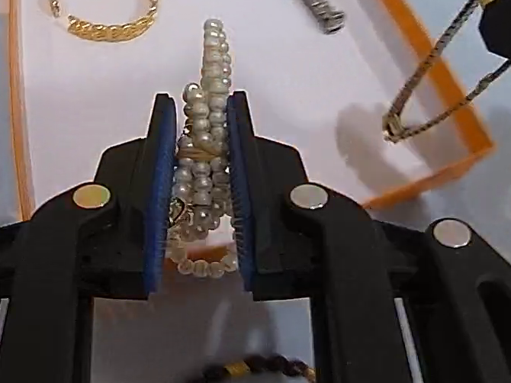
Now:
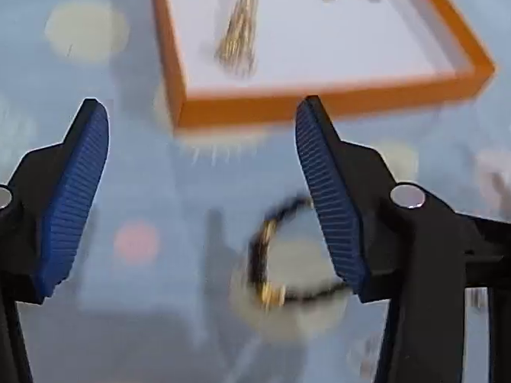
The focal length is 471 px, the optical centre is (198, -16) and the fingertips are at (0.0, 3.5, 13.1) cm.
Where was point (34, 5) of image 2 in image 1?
out of view
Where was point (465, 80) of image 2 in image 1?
[457, 166]
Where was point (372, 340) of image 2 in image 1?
out of view
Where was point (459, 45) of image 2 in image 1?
[439, 95]
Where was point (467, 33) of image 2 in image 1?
[446, 75]
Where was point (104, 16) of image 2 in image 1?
out of view
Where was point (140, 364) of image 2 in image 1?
out of view
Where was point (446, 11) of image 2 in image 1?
[418, 40]
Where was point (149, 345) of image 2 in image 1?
out of view
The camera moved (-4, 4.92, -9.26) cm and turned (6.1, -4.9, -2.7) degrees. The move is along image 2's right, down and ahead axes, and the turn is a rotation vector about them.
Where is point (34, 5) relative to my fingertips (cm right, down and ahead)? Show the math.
In image 1: out of view, so can't triangulate
Estimated depth ≈ 27.7 cm
Right of the camera ≈ -10.1 cm
Down from the camera ≈ 1.3 cm
From the fingertips = (right, down, depth) − fingertips = (-10.1, 1.3, 27.7) − (0.0, 3.5, 13.1) = (-10.1, -2.2, 14.6) cm
If I closed now, would that point be between the fingertips? no
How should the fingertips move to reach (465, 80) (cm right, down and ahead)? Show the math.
In image 1: (457, 166)
Lens distortion: too large to triangulate
Estimated depth ≈ 25.2 cm
Right of the camera ≈ 16.5 cm
Down from the camera ≈ 5.9 cm
From the fingertips = (right, down, depth) − fingertips = (16.5, 5.9, 25.2) − (0.0, 3.5, 13.1) = (16.5, 2.4, 12.1) cm
If I closed now, would that point be between the fingertips? no
